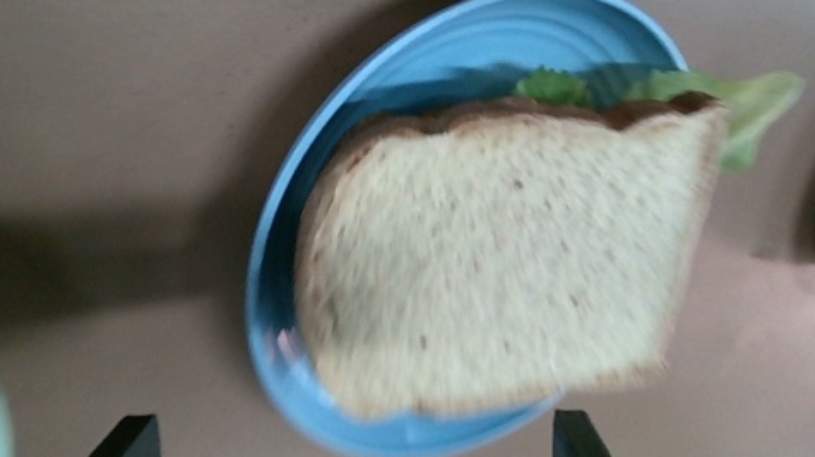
forward gap from fingertips along the gripper's pointing direction to the blue plate seen at <475, 48>:
7.4 cm
the blue plate seen at <475, 48> sideways distance from gripper:
right by 3.5 cm
fingertips to the tan bread slice:
7.3 cm
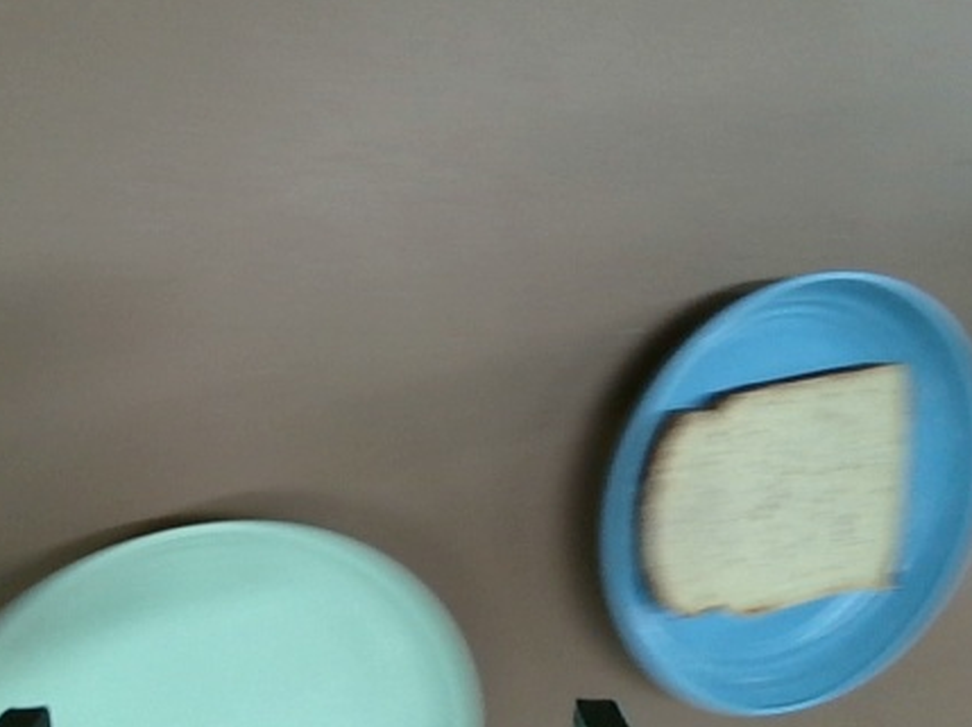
forward gap from fingertips along the gripper's pointing direction to the blue plate seen at <803, 655>:
23.2 cm
the pale green plate seen at <259, 689> sideways distance from gripper:
left by 3.4 cm
fingertips to the tan bread slice:
28.0 cm
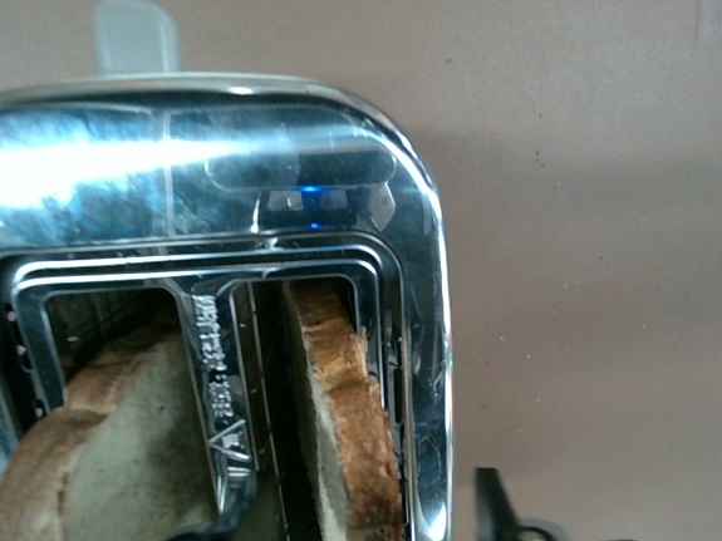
the tan bread slice seen at <347, 448> sideways distance from gripper:
left by 0.6 cm
